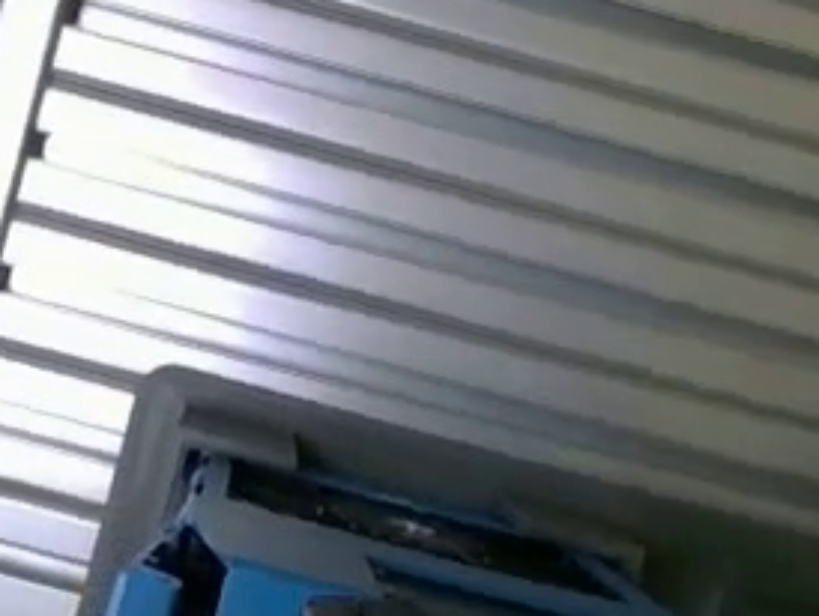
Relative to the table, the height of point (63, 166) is 0.0 cm.
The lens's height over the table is 34.7 cm.
